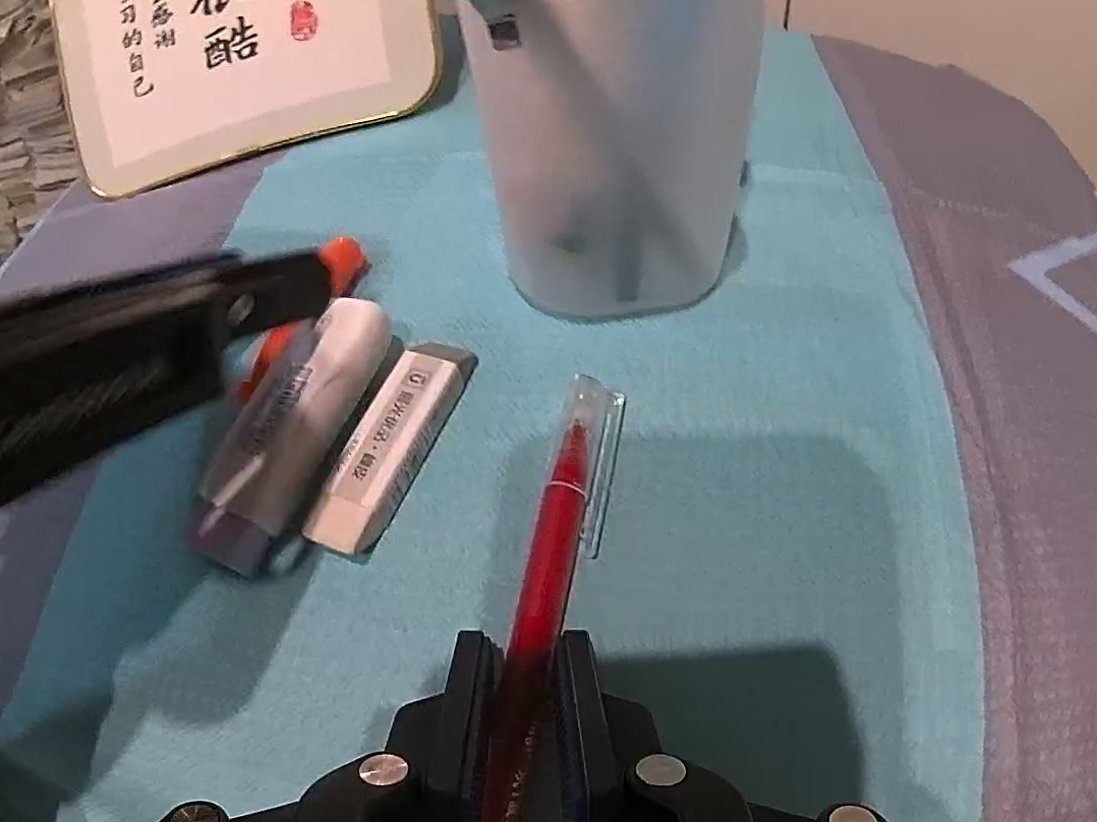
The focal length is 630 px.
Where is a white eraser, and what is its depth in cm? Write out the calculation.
Location: (394, 450)
Opposite edges: (355, 428), (423, 465)
Span in pixels = √((423 − 355)² + (465 − 428)²) = 77 px
True span ≈ 1.9 cm
Distance from the camera = focal length × true span / span in pixels = 630 × 1.9 / 77 = 15.5 cm
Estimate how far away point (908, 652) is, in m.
0.119
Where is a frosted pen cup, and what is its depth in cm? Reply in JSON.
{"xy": [623, 139], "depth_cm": 12.0}
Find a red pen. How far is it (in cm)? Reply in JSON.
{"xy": [552, 536], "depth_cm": 13.7}
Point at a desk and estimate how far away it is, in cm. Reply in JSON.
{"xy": [842, 363], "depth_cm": 15.8}
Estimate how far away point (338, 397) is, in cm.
14.6
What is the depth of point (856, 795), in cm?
10.6
